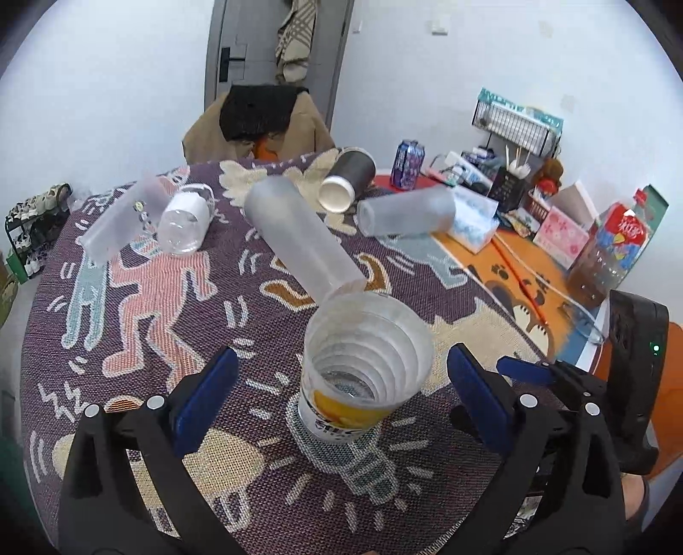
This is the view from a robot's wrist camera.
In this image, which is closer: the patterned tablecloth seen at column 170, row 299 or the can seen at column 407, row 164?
The patterned tablecloth is in front.
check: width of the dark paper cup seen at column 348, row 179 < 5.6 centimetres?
No
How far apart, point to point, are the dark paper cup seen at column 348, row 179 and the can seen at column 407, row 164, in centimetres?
About 19.8 centimetres.
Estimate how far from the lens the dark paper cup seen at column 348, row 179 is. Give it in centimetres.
42.6 centimetres from the camera.
